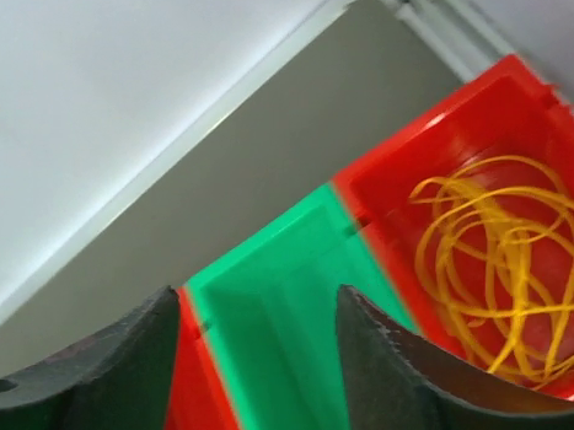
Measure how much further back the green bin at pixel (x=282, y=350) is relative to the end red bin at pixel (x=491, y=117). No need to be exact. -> 8 centimeters.
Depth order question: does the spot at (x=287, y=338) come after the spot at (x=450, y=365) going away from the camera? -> Yes.
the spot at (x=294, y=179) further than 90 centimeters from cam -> No.
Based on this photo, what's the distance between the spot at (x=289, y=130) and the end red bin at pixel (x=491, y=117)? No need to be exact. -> 18 centimeters.
